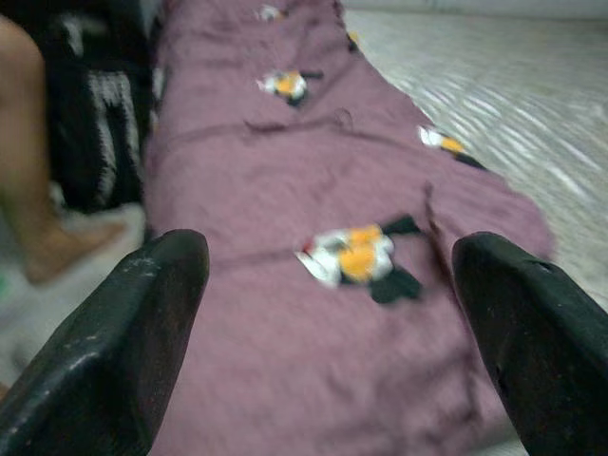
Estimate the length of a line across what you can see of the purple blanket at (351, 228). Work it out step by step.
Real size ≈ 42.6 cm
Endpoints: (155, 228), (546, 228)
Size in pixels = 546 - 155 = 391 px
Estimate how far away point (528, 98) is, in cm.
83.0
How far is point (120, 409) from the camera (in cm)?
6.0
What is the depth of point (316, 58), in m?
0.81
